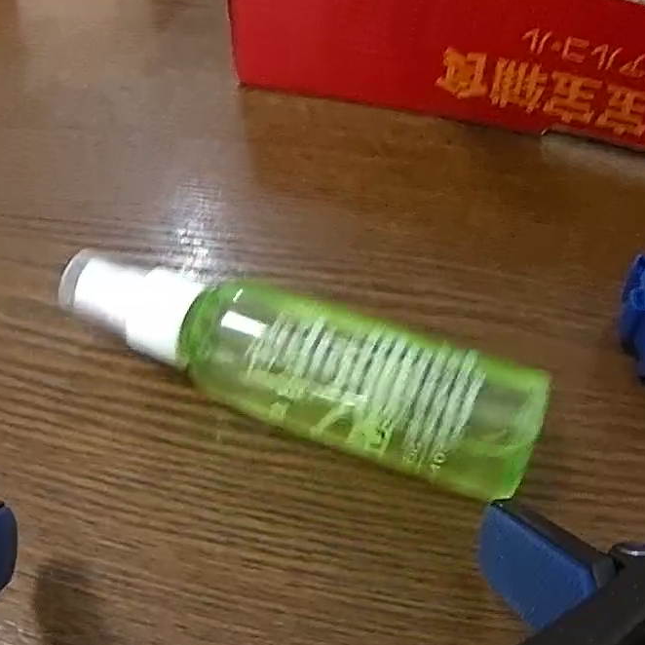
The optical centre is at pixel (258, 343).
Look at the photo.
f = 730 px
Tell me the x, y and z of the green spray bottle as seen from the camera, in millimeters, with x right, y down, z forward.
(19, 13, 167)
